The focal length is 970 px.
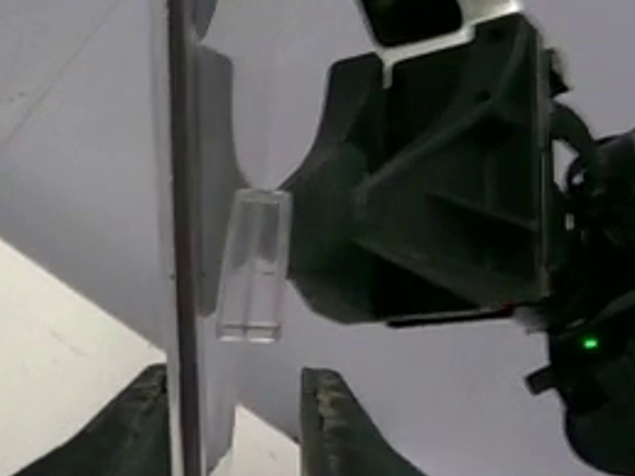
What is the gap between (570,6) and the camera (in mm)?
612

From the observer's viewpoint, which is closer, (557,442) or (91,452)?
(91,452)

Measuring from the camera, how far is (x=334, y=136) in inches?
13.28

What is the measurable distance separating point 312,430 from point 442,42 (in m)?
0.29

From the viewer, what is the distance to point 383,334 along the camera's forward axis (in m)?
0.76

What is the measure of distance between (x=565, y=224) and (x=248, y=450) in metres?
0.37

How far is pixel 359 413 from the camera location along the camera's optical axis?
0.385 feet

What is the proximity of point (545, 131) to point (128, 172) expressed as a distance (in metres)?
0.40

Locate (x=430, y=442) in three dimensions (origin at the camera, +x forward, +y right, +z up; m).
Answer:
(0.814, 0.095, -0.174)

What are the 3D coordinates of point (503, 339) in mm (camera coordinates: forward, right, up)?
(761, 146, -81)

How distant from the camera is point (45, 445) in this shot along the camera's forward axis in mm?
547

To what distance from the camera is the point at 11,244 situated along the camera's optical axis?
0.68 metres

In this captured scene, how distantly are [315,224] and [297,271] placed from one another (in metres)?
0.02

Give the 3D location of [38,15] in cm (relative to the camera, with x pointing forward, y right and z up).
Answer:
(62.6, -18.3, 14.4)

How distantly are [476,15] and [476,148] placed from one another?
0.295 feet

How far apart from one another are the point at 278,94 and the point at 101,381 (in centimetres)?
22.3

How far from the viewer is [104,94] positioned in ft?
2.14

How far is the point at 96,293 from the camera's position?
0.71m

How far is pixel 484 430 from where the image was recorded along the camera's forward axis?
2.651 ft
